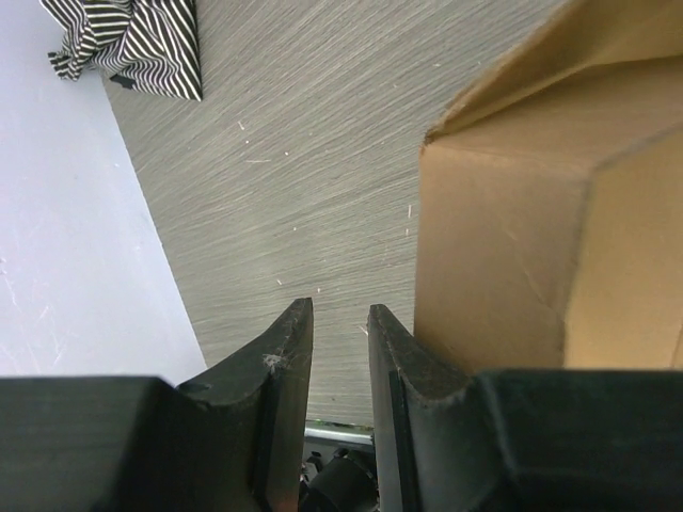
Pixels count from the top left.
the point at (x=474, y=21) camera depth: 10.4 inches
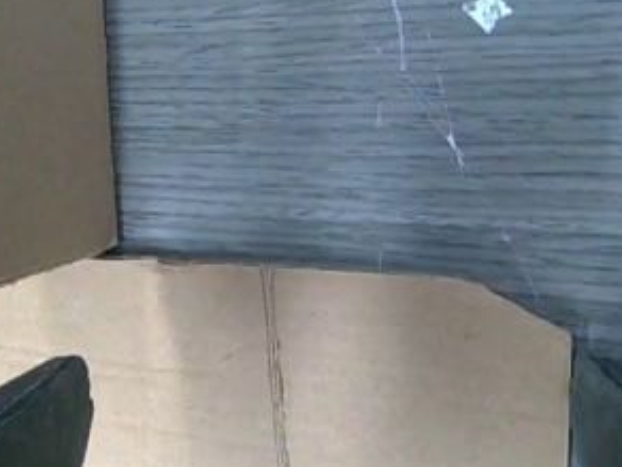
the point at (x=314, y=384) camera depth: 6.7 inches
